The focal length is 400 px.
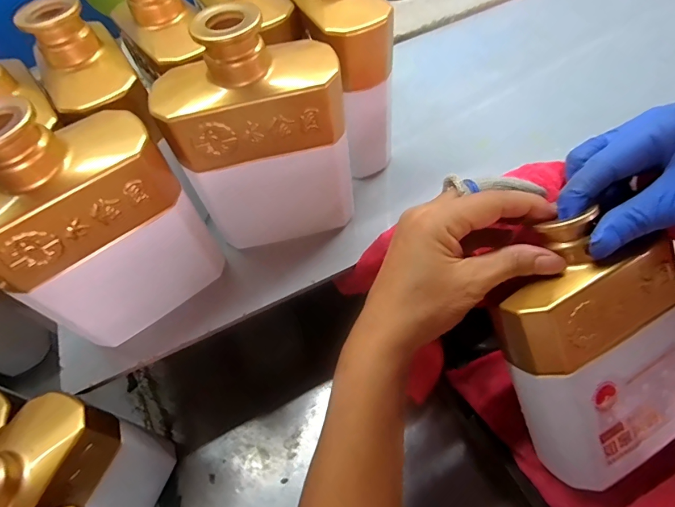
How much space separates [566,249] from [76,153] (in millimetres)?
271

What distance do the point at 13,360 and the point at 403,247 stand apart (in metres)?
0.44

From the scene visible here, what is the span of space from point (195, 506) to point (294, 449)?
0.09 m

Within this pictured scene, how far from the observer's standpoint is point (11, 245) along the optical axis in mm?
194

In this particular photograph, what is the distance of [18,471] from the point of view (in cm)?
23.0

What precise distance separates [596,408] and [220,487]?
293 millimetres

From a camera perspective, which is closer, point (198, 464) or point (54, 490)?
point (54, 490)

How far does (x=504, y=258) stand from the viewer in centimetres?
22.7

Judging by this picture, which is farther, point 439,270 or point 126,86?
point 126,86

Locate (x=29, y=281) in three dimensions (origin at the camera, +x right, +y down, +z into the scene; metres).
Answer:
(-0.167, 0.015, 0.214)

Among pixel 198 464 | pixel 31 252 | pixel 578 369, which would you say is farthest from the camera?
pixel 198 464

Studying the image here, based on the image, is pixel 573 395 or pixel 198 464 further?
pixel 198 464

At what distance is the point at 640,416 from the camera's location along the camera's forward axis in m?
0.25

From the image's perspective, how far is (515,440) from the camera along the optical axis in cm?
29.3

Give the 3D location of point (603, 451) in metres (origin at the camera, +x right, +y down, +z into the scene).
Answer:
(0.159, 0.118, 0.242)

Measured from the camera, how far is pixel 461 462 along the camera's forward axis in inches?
12.95

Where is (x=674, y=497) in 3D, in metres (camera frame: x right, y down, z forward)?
(0.219, 0.159, 0.265)

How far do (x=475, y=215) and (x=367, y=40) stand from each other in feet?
0.46

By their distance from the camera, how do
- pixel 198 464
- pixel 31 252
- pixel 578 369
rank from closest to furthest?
pixel 31 252 → pixel 578 369 → pixel 198 464

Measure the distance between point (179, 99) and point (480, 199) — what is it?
177 mm

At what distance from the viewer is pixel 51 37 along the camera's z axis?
0.780 ft

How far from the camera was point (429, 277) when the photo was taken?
0.21m

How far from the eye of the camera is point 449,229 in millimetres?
216
